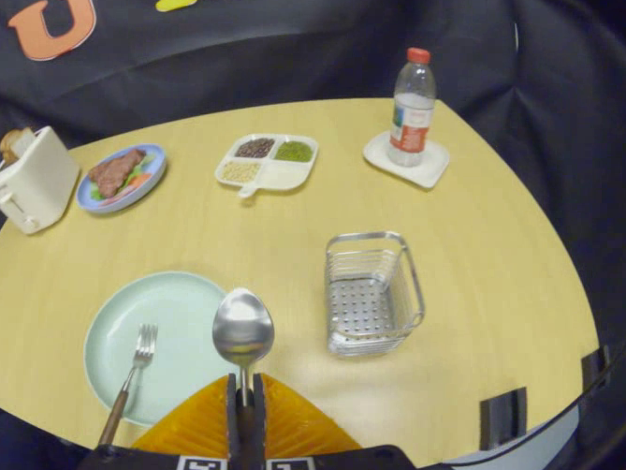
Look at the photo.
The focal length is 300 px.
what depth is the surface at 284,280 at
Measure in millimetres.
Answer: 352
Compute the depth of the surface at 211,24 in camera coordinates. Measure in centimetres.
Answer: 56.6
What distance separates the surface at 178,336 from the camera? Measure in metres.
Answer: 0.295
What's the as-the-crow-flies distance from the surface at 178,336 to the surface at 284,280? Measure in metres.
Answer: 0.146
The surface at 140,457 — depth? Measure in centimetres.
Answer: 5.0
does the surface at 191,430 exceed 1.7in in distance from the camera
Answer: Yep
